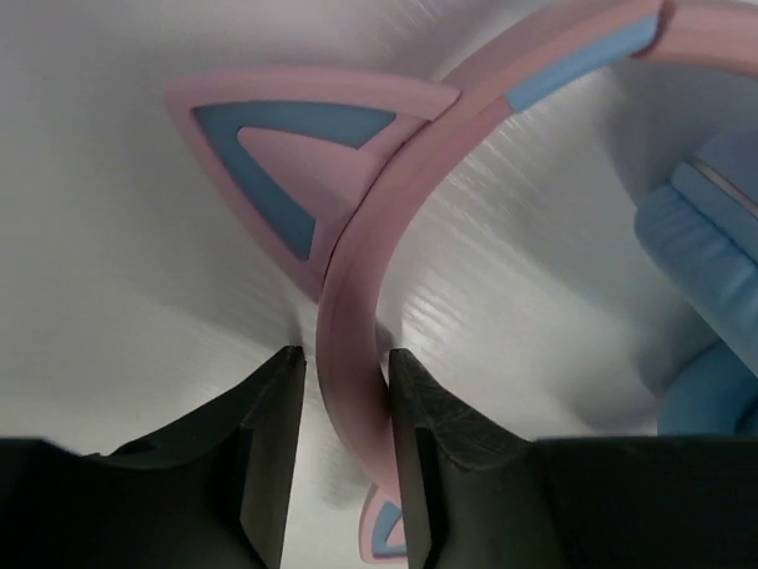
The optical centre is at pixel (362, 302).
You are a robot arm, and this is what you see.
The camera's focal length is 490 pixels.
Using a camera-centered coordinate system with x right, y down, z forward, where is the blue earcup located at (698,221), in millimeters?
76, -18, 109
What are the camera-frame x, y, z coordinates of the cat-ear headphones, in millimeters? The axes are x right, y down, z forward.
-7, -28, 95
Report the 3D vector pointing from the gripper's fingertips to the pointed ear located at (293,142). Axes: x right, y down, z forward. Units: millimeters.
-7, -47, -56
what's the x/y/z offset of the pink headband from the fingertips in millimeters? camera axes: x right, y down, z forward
6, -38, -51
